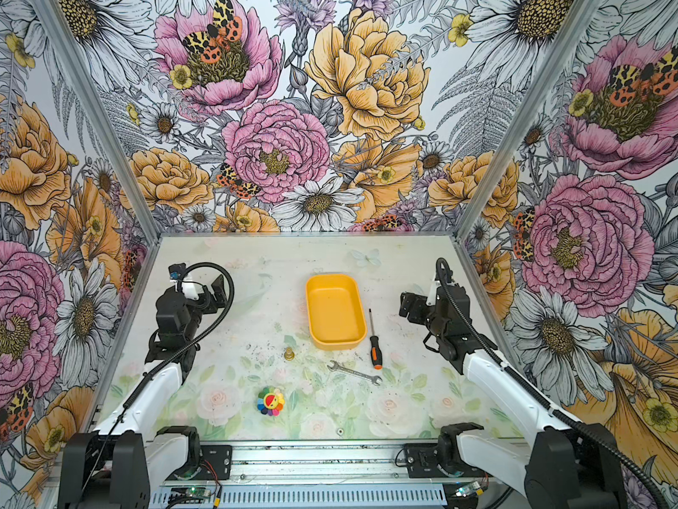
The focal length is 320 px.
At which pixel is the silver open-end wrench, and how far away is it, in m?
(335, 366), 0.908 m
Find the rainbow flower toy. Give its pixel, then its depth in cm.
(271, 400), 83.1 cm
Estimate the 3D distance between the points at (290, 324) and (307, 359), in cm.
12.3
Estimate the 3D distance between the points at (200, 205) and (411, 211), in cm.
78.6
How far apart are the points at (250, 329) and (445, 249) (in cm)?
78.0
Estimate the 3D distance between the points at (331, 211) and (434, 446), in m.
0.792
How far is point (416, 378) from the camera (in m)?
0.888
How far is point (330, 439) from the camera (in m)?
0.793
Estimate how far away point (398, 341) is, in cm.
96.4
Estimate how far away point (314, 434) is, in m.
0.798
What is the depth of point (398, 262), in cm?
118.1
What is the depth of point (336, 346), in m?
0.940
